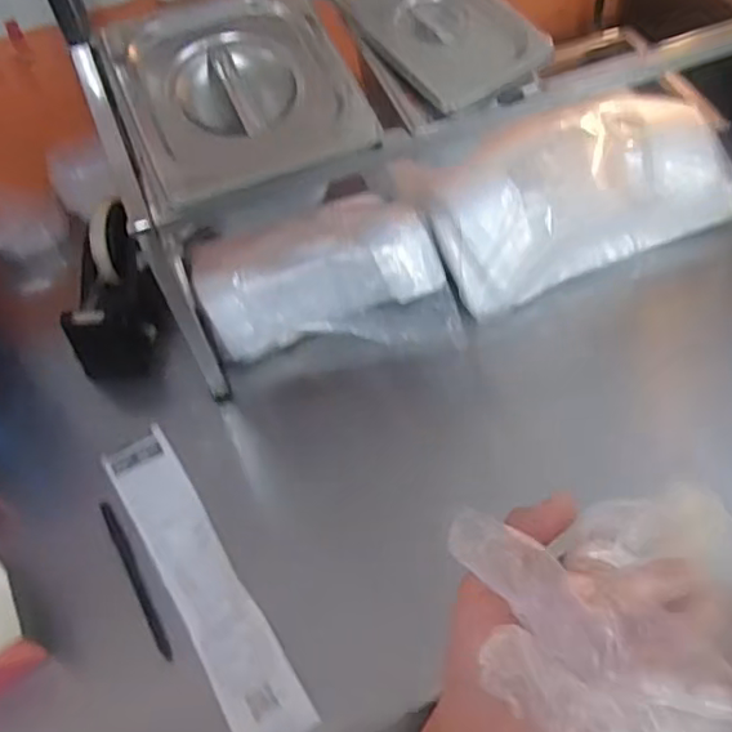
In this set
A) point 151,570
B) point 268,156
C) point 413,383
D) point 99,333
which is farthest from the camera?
point 413,383

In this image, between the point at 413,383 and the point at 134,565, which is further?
the point at 413,383

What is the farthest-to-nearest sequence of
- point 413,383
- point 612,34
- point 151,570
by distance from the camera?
point 612,34, point 413,383, point 151,570

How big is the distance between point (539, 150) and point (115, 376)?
459 mm

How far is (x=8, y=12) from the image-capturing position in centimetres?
68.7

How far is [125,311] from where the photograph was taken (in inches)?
26.88

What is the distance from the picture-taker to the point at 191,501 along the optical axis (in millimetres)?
631

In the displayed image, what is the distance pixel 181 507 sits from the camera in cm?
62.7

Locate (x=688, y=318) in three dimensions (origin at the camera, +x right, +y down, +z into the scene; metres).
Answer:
(0.352, -0.051, 0.789)

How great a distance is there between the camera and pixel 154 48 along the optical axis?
21.12 inches

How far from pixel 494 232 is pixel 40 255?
485mm

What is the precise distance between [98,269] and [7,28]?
0.238m

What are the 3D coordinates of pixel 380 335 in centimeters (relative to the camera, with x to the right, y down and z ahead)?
(1.4, -2.9, 70.3)

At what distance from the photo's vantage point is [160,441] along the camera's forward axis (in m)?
0.658

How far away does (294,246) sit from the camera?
68.0cm

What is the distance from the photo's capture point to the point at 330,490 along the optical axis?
739 mm

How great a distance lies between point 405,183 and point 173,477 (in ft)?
1.227

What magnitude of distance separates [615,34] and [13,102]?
0.659 meters

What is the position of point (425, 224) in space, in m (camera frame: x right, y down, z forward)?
(0.057, -0.134, 0.695)

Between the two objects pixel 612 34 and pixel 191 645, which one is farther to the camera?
pixel 612 34

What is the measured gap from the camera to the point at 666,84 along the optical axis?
2.561ft

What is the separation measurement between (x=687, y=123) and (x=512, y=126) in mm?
175

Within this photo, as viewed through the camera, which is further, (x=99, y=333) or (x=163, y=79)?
(x=99, y=333)
